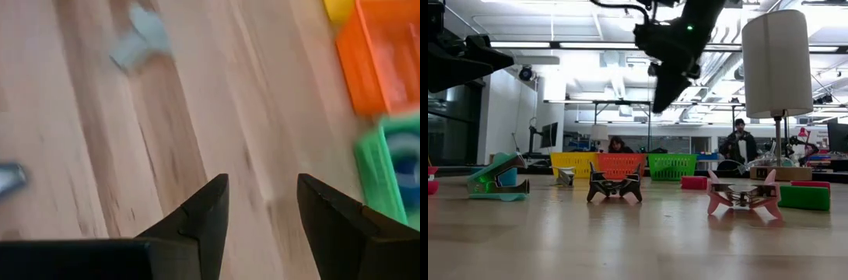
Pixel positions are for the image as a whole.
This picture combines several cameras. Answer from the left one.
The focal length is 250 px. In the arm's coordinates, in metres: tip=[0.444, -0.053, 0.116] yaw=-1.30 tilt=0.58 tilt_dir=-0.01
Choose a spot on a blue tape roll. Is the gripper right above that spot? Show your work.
Blue tape roll: pixel (413, 159)
Spot straight below the gripper: (230, 187)
Error right in the image: about 0.168 m
Error up in the image: about 0.027 m
Image right, in the arm's axes = (cos(yaw), sin(yaw)) = (cos(-1.30), sin(-1.30)) = (0.267, -0.964)
Image up, in the arm's axes = (-sin(yaw), cos(yaw)) = (0.964, 0.267)
Move = error right * image right + error up * image up = 0.168 * (0.267, -0.964) + 0.027 * (0.964, 0.267) = (0.071, -0.155) m
Goal = tip + move = (0.444, -0.053) + (0.071, -0.155) = (0.515, -0.208) m
Distance to move = sqrt(0.071^2 + (-0.155)^2) = 0.170 m
Lined up (within 0.02 m)? 0.170 >= 0.02, so no
